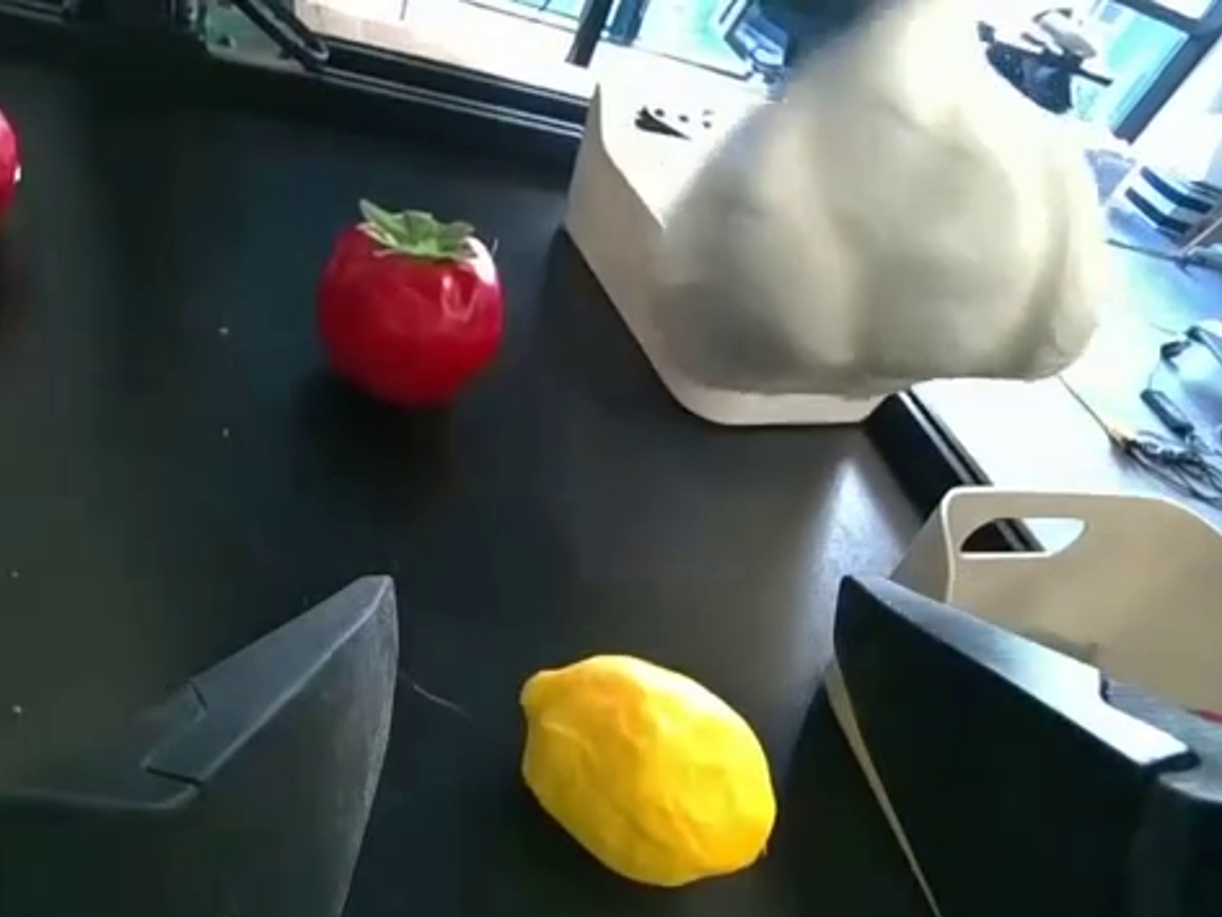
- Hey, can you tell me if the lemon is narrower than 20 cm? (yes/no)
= Yes.
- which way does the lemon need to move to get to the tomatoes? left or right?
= left
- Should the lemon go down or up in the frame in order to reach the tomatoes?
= up
